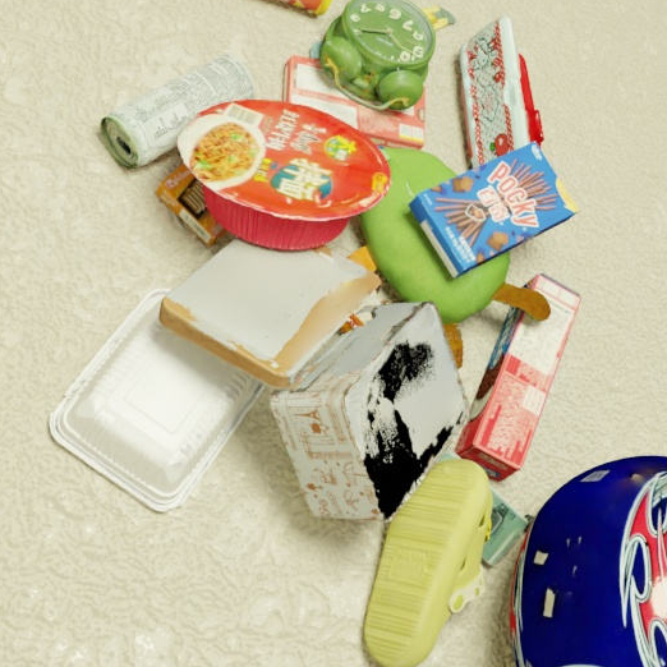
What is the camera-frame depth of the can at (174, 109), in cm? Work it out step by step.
Opposite edges: (109, 151), (243, 66)
Physical size parallel to the image plane ≈ 15.3 cm
Size in the image = √((243 - 109)² + (151 - 66)²) = 159 px
Focal length ≈ 1170 px
Depth = focal length · physical size / size in the image = 1170 · 15.3 / 159 = 112.6 cm
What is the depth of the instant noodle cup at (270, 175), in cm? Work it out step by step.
Opposite edges: (182, 163), (388, 163)
Physical size parallel to the image plane ≈ 18.8 cm
Size in the image = 388 - 182 = 206 px
Depth = focal length · physical size / size in the image = 1170 · 18.8 / 206 = 106.8 cm
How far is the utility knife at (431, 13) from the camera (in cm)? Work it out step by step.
Opposite edges: (310, 46), (455, 16)
Physical size parallel to the image plane ≈ 16.2 cm
Size in the image = √((455 - 310)² + (46 - 16)²) = 148 px
Depth = focal length · physical size / size in the image = 1170 · 16.2 / 148 = 128.1 cm
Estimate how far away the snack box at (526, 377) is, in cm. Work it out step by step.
Opposite edges: (557, 281), (483, 468)
Physical size parallel to the image plane ≈ 20.0 cm
Size in the image = √((557 - 483)² + (468 - 281)²) = 201 px
Depth = focal length · physical size / size in the image = 1170 · 20.0 / 201 = 116.4 cm
